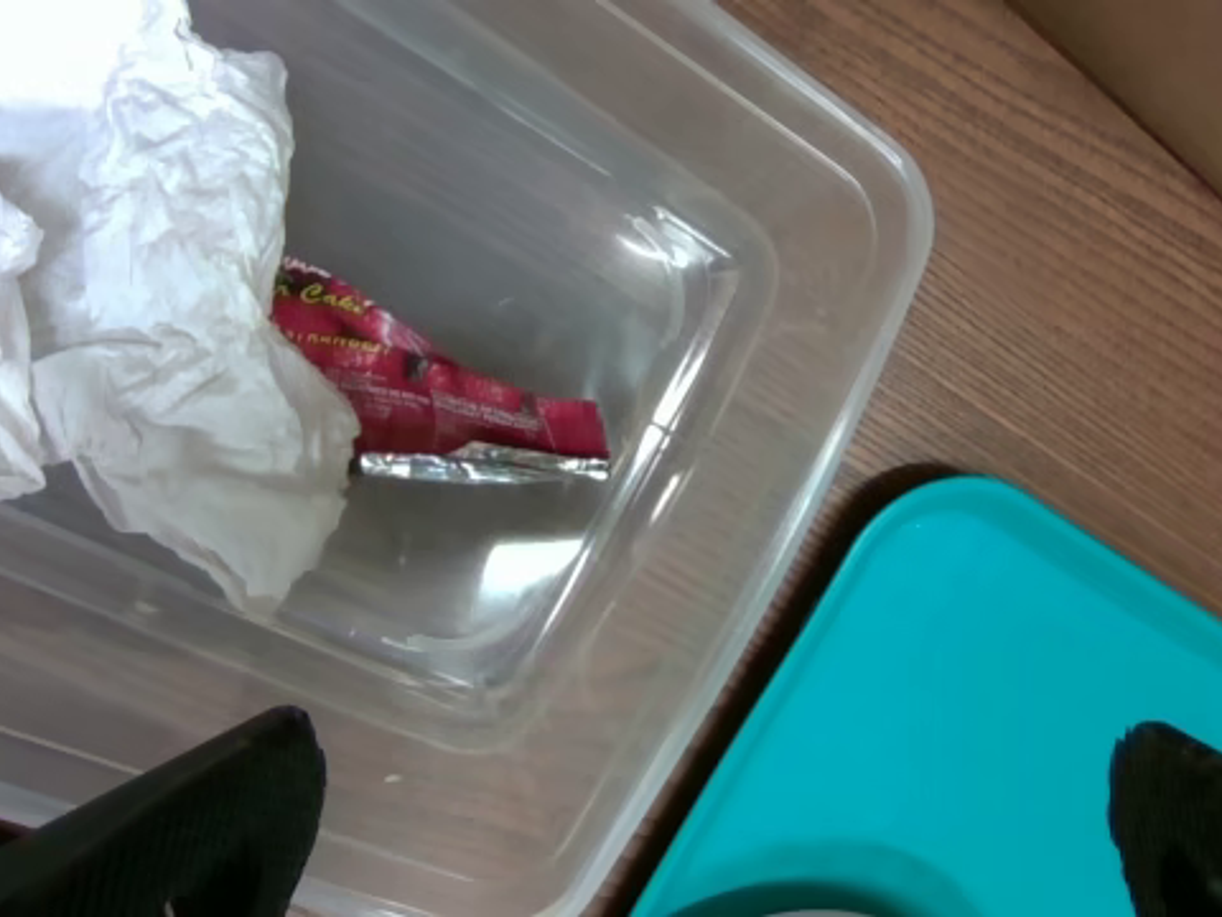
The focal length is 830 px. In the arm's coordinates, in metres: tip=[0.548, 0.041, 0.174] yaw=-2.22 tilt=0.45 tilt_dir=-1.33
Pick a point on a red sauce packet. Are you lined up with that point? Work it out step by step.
Red sauce packet: pixel (451, 406)
Going straight down, the gripper lands at: (554, 506)
Offset right in the image ≈ -0.029 m
Offset up in the image ≈ 0.033 m
Image right, in the arm's axes = (cos(yaw), sin(yaw)) = (cos(-2.22), sin(-2.22)) = (-0.605, -0.797)
Image up, in the arm's axes = (-sin(yaw), cos(yaw)) = (0.797, -0.605)
Move = offset right × image right + offset up × image up = -0.029 × (-0.605, -0.797) + 0.033 × (0.797, -0.605) = (0.044, 0.003) m
Target = tip + move = (0.548, 0.041) + (0.044, 0.003) = (0.592, 0.044) m
Length of the move = √(0.044² + 0.003²) = 0.044 m
Lined up (within 0.02 m)? 0.044 ≥ 0.02, so no
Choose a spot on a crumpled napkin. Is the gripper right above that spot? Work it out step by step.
Crumpled napkin: pixel (133, 284)
Going straight down, the gripper lands at: (554, 506)
Offset right in the image ≈ -0.100 m
Offset up in the image ≈ 0.062 m
Image right, in the arm's axes = (cos(yaw), sin(yaw)) = (cos(-2.22), sin(-2.22)) = (-0.605, -0.797)
Image up, in the arm's axes = (-sin(yaw), cos(yaw)) = (0.797, -0.605)
Move = offset right × image right + offset up × image up = -0.100 × (-0.605, -0.797) + 0.062 × (0.797, -0.605) = (0.110, 0.042) m
Target = tip + move = (0.548, 0.041) + (0.110, 0.042) = (0.658, 0.083) m
Length of the move = √(0.110² + 0.042²) = 0.118 m
Lined up (within 0.02 m)? 0.118 ≥ 0.02, so no
